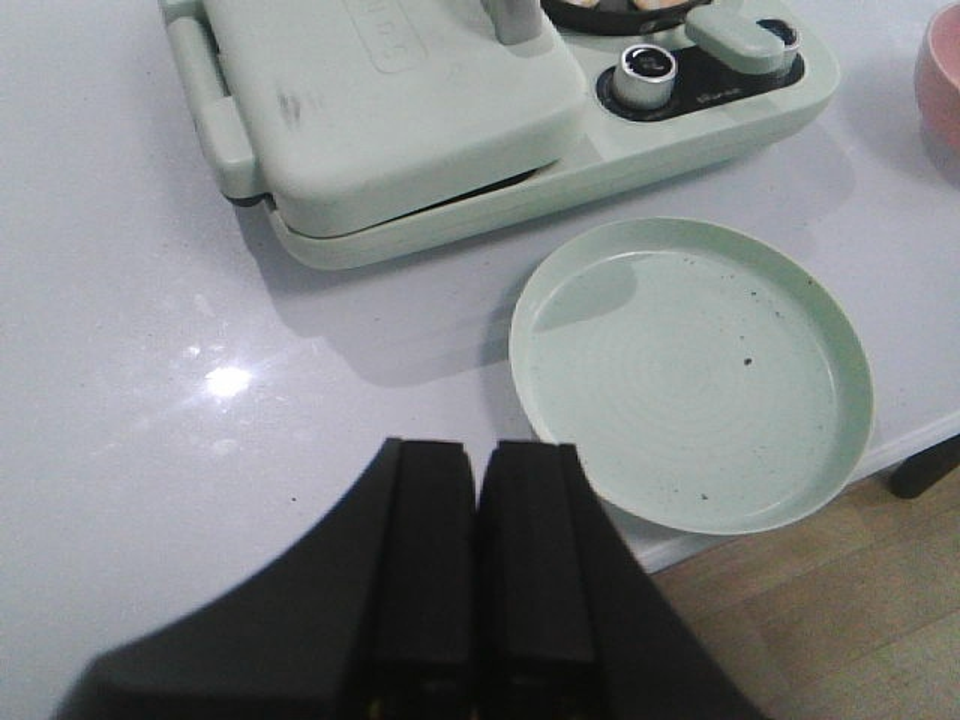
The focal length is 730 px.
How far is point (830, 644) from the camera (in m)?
1.089
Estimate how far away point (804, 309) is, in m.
0.410
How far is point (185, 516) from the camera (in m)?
0.346
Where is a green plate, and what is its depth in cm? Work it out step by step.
Pixel: (701, 371)
Endpoints: (523, 291), (859, 459)
Span in pixels = √((859 − 523)² + (459 − 291)²) = 376 px
True span ≈ 18.4 cm
Distance = focal length × true span / span in pixels = 730 × 18.4 / 376 = 35.7 cm
